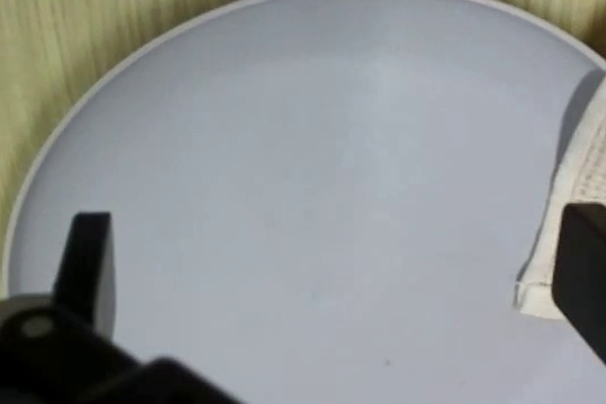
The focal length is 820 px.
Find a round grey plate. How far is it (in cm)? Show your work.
Location: (315, 144)
Edges: (14, 206), (543, 204)
Size in pixels = √((543 - 14)² + (206 - 204)²) = 529 px
Physical size ≈ 20.1 cm
Depth = focal length × physical size / size in pixels = 820 × 20.1 / 529 = 31.2 cm
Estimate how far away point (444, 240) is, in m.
0.32
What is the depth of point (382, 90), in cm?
29.6
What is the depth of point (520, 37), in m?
0.28
